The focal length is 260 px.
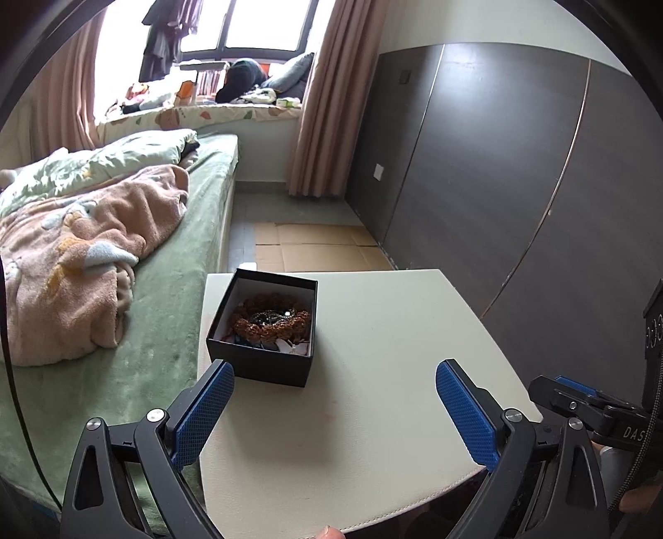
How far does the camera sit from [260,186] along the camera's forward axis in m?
1.660

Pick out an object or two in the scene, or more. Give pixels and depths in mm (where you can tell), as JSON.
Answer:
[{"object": "brown beaded bracelet", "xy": [271, 317]}, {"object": "dark panelled wall", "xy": [518, 186], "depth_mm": 577}, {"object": "cream table", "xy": [385, 365], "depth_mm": 307}, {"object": "pink blanket", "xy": [83, 248]}, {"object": "bed", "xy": [174, 298], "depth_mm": 311}]

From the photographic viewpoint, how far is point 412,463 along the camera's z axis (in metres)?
0.209

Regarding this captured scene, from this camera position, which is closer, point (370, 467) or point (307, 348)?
point (370, 467)

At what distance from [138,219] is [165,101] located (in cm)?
201.5

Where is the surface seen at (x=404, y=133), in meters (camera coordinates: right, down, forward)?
(0.361, -0.791, 1.096)

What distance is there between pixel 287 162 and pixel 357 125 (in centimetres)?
54.9

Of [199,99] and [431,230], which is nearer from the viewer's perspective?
[431,230]

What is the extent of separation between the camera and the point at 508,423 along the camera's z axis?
58mm

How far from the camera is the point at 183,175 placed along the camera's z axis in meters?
0.545

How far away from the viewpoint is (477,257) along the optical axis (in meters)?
0.775

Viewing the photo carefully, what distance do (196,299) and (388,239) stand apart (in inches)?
45.14

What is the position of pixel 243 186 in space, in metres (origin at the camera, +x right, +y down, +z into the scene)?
(-0.636, -0.718, 1.621)

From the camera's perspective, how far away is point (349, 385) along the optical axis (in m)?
0.275

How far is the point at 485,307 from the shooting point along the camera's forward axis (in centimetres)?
74.5

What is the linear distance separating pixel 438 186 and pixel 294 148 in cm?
97.9

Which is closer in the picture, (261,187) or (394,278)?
(394,278)

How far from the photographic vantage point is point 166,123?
111.8 cm
